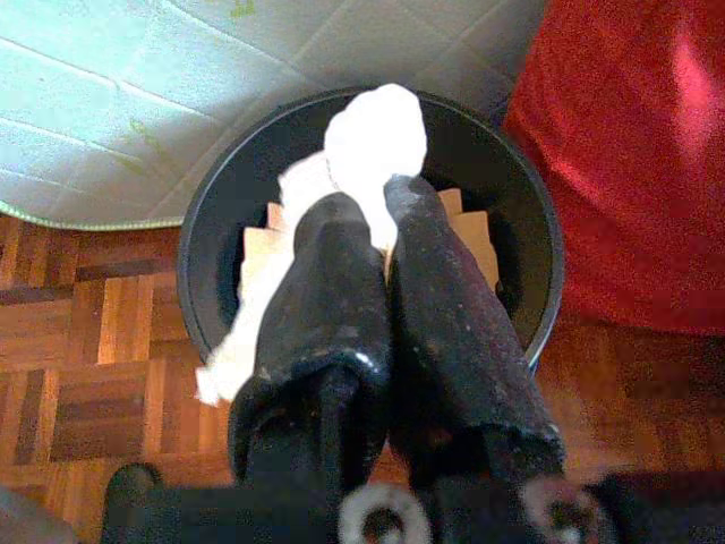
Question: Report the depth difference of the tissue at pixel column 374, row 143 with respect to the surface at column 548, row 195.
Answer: -26.8 cm

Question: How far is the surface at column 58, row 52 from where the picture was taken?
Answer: 37.0 cm

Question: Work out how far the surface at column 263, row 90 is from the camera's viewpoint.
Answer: 42.7 cm

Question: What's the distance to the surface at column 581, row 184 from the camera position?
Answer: 35.8 cm

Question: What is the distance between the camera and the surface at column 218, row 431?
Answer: 60.1 cm

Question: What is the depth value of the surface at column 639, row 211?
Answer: 35.9 cm

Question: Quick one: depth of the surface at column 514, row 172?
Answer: 37.5 cm

